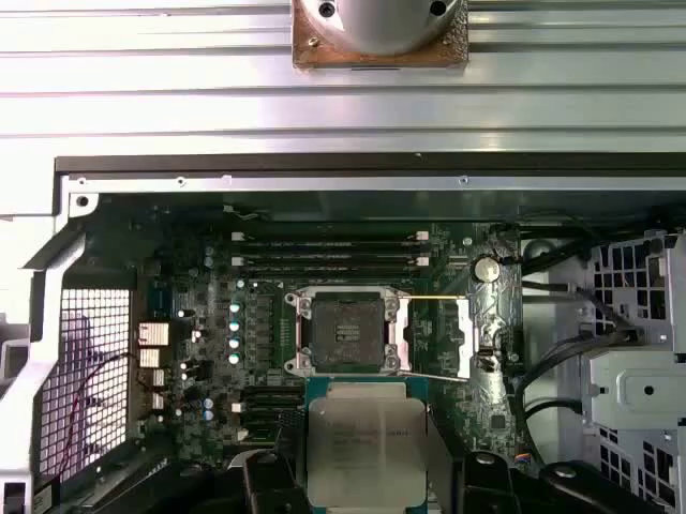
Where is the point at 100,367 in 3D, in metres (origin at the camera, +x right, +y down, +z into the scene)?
(-0.159, 0.070, 0.278)

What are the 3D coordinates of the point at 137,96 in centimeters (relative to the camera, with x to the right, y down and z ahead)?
(-18.6, -15.1, 38.6)

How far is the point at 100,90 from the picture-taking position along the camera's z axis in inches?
15.24

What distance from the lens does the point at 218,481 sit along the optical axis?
105 millimetres

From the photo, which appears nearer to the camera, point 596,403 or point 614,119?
point 596,403

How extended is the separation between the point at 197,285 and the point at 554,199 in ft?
0.910

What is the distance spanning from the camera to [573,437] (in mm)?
353

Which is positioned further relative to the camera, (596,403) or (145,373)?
(145,373)

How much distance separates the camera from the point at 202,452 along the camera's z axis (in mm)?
344

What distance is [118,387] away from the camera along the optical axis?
30.2 cm

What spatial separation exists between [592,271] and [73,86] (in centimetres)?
48.9

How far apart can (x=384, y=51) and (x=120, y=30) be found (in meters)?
0.245

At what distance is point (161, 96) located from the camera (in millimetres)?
386

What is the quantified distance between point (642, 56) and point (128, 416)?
52.4 centimetres

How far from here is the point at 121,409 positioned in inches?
12.00

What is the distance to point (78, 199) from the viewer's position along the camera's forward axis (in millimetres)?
211

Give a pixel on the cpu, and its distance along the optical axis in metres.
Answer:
[364, 437], 0.151 metres

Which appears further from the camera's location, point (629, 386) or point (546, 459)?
point (546, 459)
